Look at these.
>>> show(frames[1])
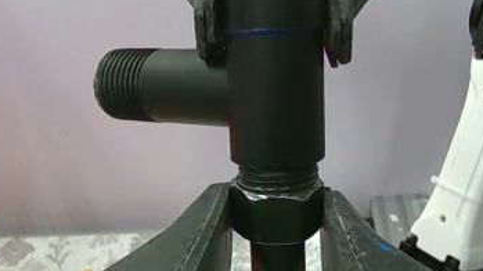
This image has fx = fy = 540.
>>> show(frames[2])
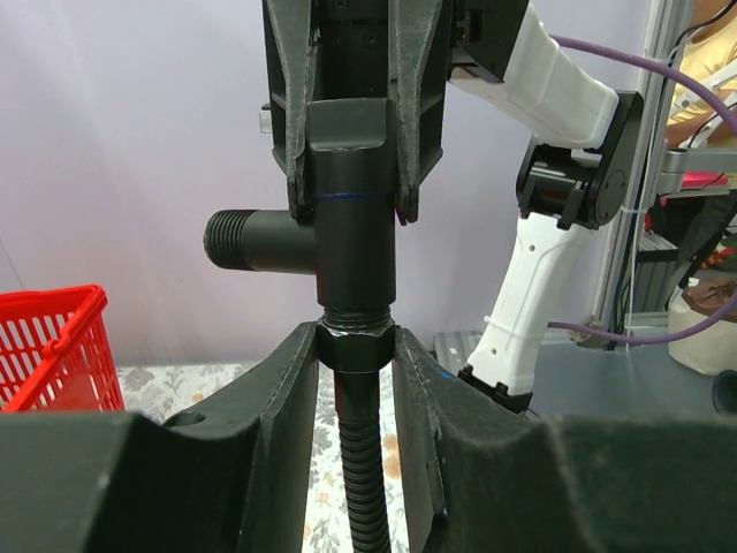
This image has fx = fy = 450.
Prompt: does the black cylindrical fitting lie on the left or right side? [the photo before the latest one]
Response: left

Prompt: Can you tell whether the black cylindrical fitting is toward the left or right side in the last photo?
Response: left

